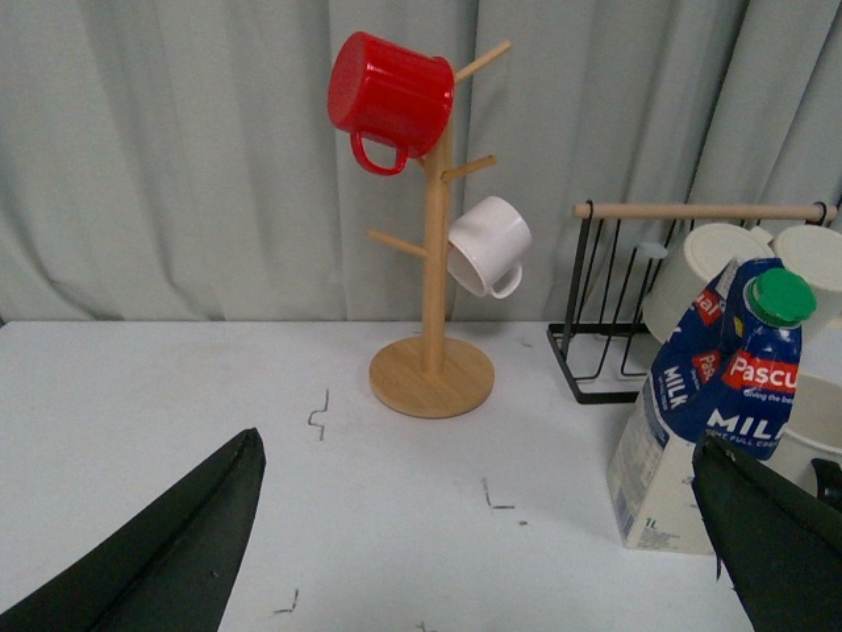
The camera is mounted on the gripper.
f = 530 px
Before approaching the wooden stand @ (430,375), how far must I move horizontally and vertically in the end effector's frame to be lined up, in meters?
0.001 m right / 0.236 m down
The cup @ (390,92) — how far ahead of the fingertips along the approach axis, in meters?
0.305 m
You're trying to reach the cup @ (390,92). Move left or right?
Left
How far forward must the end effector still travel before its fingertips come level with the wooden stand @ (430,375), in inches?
13.7 in
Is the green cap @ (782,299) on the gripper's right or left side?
Right
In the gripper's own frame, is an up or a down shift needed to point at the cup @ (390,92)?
Up
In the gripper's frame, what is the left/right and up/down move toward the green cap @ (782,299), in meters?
0.178 m right / 0.054 m down
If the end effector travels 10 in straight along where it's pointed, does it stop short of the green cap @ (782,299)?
No
